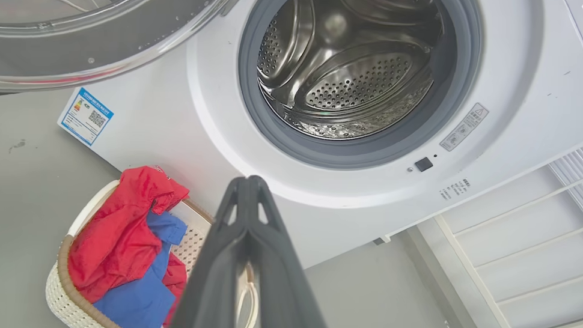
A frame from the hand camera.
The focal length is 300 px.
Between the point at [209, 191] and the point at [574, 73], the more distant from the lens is the point at [209, 191].
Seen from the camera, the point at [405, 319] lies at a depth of 48.2 inches.
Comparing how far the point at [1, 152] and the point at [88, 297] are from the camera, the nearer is the point at [88, 297].
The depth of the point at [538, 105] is 17.1 inches.
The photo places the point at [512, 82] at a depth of 17.0 inches.
